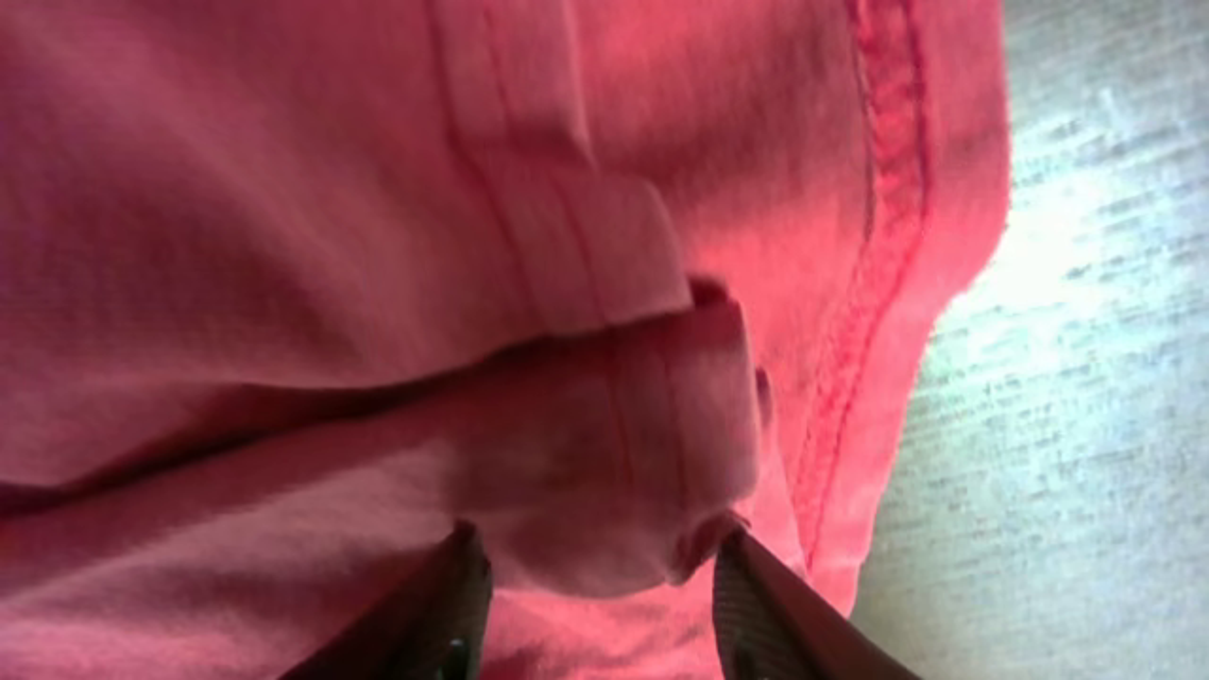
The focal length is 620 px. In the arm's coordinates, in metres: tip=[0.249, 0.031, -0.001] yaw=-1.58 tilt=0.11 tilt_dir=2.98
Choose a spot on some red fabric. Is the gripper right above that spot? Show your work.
Red fabric: pixel (342, 195)
Spot straight below the gripper: (597, 563)
Offset right in the image ≈ -0.028 m
Offset up in the image ≈ 0.058 m
Image right, in the arm's axes = (cos(yaw), sin(yaw)) = (cos(-1.58), sin(-1.58)) = (-0.009, -1.000)
Image up, in the arm's axes = (-sin(yaw), cos(yaw)) = (1.000, -0.009)
Move = offset right × image right + offset up × image up = -0.028 × (-0.009, -1.000) + 0.058 × (1.000, -0.009) = (0.058, 0.027) m
Target = tip + move = (0.249, 0.031) + (0.058, 0.027) = (0.307, 0.058) m
Length of the move = √(0.058² + 0.027²) = 0.064 m
Lined up (within 0.02 m)? 0.064 ≥ 0.02, so no
